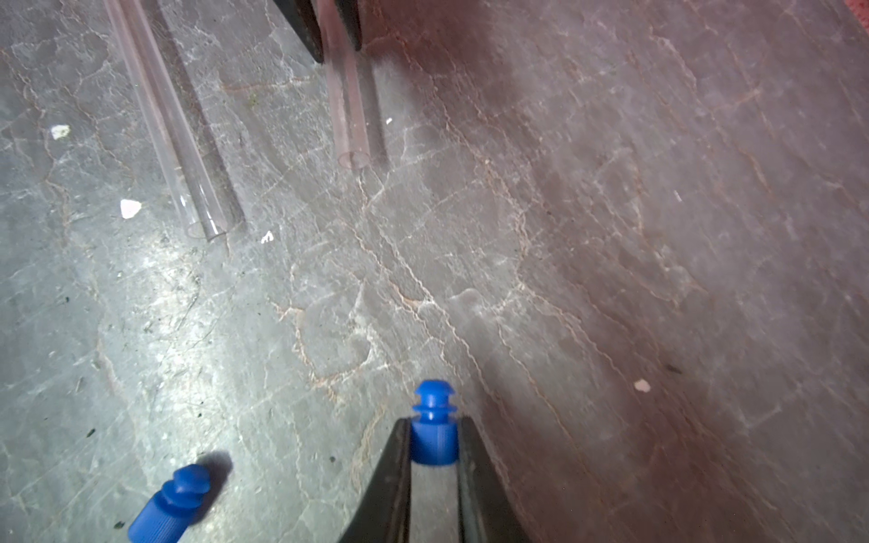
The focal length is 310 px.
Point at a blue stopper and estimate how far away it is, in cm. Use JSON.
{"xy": [432, 426], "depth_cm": 9.0}
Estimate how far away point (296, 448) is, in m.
0.121
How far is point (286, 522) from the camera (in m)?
0.115
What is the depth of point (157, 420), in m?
0.118
